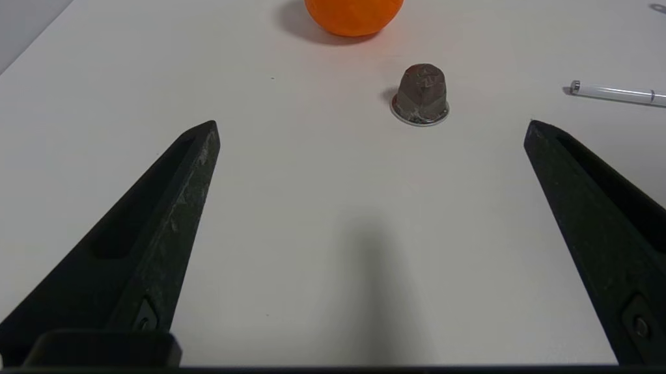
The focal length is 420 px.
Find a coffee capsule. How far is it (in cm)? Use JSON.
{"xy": [420, 94], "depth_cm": 27.5}
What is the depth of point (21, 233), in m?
0.239
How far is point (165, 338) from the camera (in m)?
0.071
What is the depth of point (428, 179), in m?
0.257
